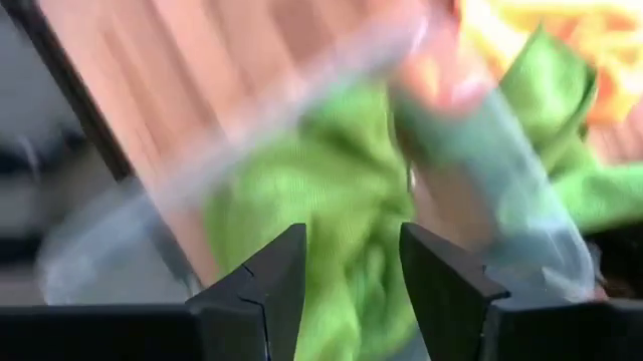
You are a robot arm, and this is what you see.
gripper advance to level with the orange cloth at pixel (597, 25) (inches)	8.3
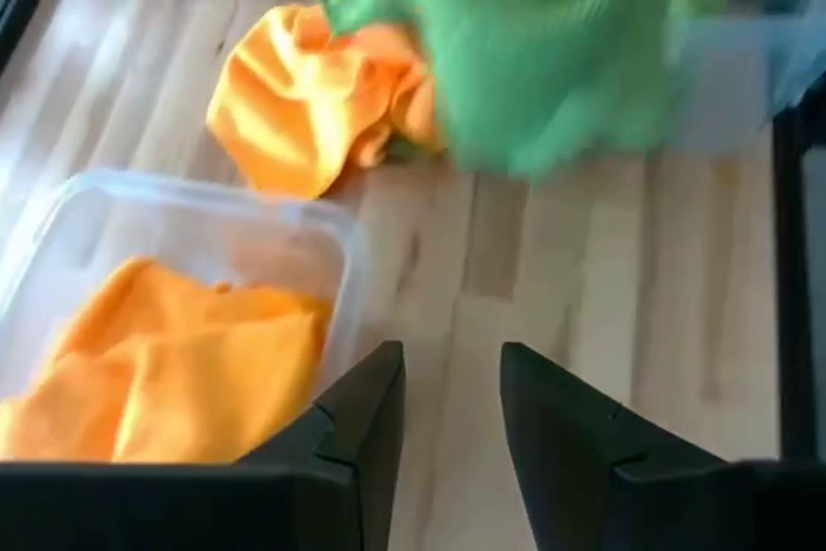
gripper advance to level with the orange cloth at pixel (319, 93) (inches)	13.6
